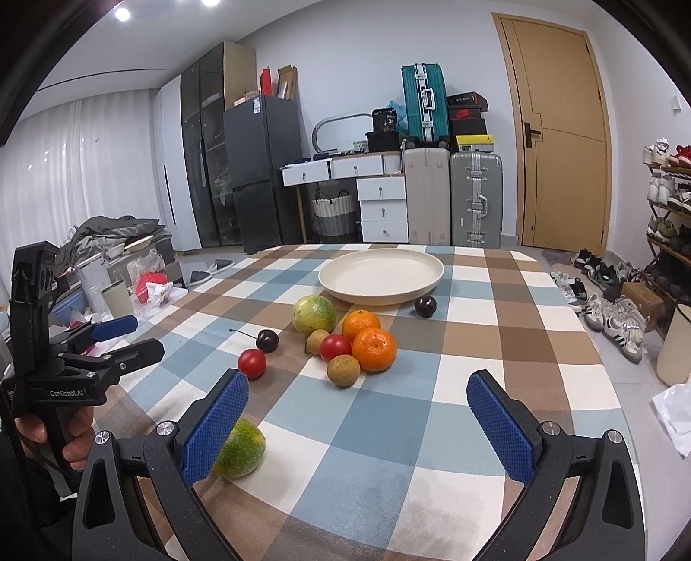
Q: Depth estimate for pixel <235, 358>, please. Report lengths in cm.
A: 28.1 cm from the camera.
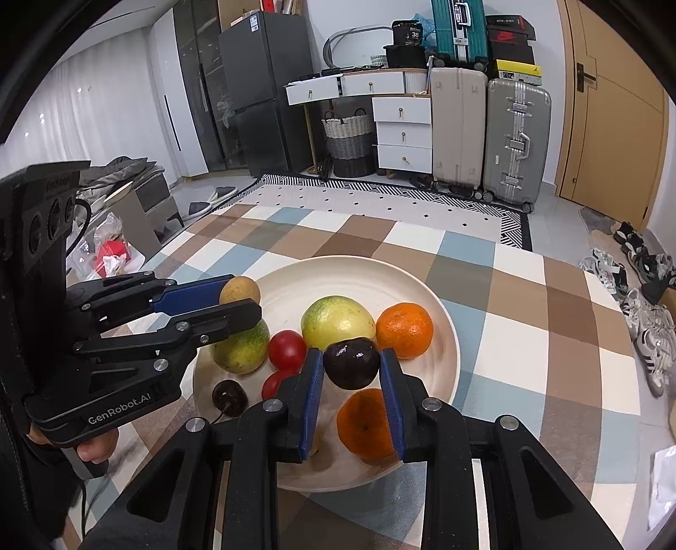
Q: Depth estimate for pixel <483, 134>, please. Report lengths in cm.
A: 107.8 cm from the camera.
